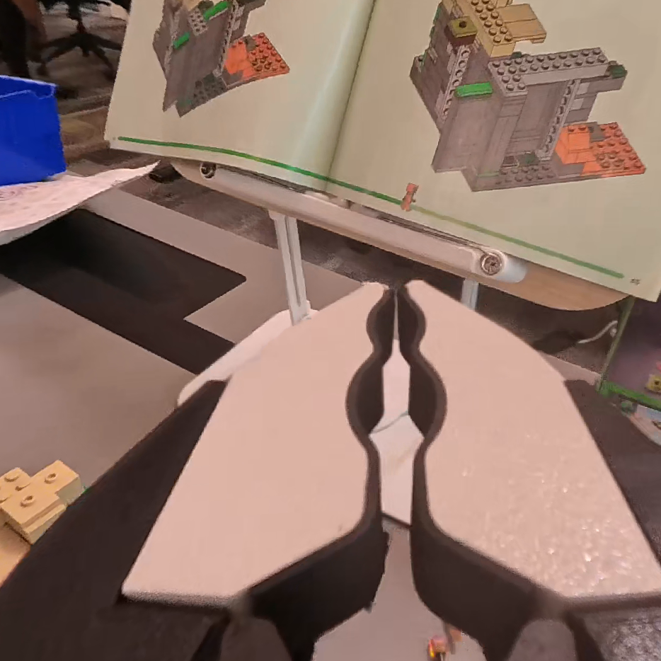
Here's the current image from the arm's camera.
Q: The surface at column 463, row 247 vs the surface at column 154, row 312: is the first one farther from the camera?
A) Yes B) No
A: B)
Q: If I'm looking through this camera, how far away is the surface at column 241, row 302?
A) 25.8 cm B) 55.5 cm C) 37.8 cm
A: B)
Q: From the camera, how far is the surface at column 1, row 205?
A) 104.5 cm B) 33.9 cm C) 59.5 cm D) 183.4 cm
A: C)
